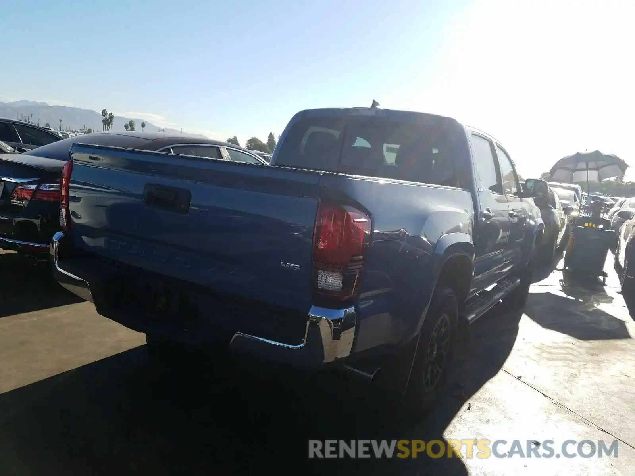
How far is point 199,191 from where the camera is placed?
2.36 m

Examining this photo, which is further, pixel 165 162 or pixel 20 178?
pixel 20 178

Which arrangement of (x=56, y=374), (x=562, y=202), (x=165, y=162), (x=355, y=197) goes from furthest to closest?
(x=562, y=202) → (x=56, y=374) → (x=165, y=162) → (x=355, y=197)

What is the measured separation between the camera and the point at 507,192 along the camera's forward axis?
15.2 ft

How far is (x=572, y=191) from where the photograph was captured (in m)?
14.5

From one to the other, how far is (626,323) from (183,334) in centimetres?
584

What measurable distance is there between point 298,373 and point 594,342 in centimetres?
387

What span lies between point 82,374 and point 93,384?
0.18 metres

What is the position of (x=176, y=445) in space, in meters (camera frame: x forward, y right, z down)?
(2.60, -0.79, 1.16)

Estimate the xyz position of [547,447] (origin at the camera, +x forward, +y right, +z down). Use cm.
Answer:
(294, 145, 133)

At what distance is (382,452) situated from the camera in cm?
276

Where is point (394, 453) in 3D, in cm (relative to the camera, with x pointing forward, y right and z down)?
(275, 46, 128)

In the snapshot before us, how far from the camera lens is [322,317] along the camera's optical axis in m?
2.01

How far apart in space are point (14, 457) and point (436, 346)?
99.0 inches

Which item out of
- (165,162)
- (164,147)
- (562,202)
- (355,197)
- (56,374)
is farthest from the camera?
(562,202)

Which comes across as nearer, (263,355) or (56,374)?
(263,355)

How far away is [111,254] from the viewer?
2748 mm

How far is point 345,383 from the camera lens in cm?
361

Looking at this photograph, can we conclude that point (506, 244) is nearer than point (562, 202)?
Yes

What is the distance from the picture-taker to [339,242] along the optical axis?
2037 millimetres

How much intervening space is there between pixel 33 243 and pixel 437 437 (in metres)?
4.26

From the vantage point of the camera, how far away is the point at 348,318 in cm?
205

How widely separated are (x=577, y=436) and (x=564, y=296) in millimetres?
4521
